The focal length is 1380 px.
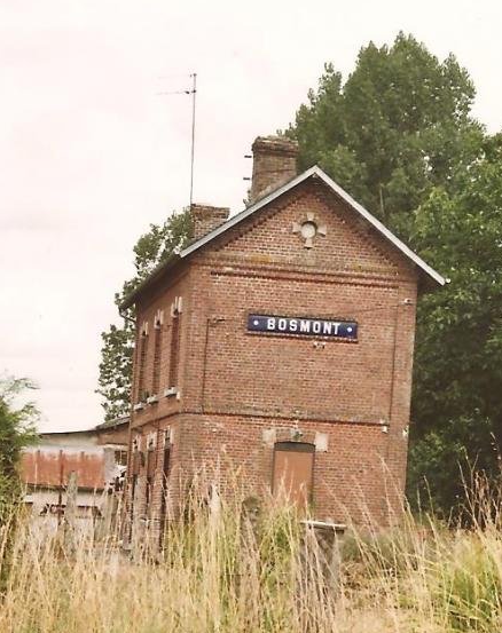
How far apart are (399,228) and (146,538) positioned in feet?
128

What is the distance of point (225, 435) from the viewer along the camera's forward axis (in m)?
30.7

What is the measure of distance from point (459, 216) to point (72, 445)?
12553 mm

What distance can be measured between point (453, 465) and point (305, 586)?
27.6 meters

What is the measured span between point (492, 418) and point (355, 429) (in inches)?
284

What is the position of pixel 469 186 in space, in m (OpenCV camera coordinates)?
(5.87, -3.51, 37.12)

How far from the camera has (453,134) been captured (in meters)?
51.0

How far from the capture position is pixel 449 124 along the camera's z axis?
51.4 m

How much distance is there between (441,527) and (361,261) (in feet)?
70.4

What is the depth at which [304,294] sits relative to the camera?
103 ft

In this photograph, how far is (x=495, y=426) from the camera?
36934mm

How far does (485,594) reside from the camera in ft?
30.0

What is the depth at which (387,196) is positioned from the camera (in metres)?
50.4

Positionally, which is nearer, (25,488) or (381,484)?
(25,488)

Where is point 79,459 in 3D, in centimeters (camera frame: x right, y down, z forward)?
(-457, 382, 3704)

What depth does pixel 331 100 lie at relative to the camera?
179 feet

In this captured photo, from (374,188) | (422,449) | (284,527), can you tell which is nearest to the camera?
(284,527)

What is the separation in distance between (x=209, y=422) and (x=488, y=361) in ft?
28.2

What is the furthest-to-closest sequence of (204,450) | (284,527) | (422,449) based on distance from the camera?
(422,449) → (204,450) → (284,527)

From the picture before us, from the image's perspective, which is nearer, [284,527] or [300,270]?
[284,527]

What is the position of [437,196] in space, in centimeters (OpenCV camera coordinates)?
(510, -329, 3779)

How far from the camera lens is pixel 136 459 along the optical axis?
37090 mm
